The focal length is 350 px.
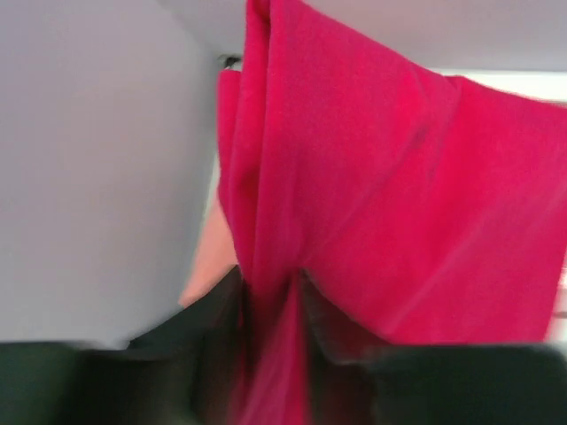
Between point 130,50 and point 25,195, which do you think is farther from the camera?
point 130,50

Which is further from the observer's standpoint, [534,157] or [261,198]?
[534,157]

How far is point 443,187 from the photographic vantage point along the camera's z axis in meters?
0.208

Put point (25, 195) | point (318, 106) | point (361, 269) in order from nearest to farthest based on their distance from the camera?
point (318, 106)
point (361, 269)
point (25, 195)

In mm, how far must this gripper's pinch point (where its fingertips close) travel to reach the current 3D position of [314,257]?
21

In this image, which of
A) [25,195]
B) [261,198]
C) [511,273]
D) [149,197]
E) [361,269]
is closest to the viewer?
[261,198]

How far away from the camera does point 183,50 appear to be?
315 mm

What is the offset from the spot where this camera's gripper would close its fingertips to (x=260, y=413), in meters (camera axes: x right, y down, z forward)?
(-0.002, 0.047, -0.024)

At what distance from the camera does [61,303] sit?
24.0cm

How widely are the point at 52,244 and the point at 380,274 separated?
8.26 inches

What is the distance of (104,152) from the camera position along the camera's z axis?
25.3 centimetres

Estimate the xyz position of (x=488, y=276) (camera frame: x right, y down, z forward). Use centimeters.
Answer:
(13.2, 4.1, 22.6)

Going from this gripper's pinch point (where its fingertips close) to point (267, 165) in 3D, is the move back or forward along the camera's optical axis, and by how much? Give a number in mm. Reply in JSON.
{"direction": "back", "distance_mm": 24}

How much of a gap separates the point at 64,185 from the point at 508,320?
1.022 feet

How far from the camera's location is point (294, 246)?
5.42 inches

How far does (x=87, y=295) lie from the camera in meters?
0.259

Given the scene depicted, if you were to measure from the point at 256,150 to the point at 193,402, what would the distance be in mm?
85

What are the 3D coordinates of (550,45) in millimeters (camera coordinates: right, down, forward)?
(181, -118, 237)

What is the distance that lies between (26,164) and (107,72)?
0.087m

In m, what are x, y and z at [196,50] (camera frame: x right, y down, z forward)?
(-0.090, -0.159, 0.331)

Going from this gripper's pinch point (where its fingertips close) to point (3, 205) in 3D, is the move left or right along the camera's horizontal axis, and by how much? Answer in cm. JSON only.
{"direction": "left", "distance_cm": 15.5}

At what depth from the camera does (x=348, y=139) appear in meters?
0.156

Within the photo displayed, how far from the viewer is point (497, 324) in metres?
0.230

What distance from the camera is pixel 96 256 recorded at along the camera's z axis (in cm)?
26.1

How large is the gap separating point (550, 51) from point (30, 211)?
365 millimetres

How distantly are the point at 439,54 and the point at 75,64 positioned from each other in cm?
26.6

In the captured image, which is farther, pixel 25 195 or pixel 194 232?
pixel 194 232
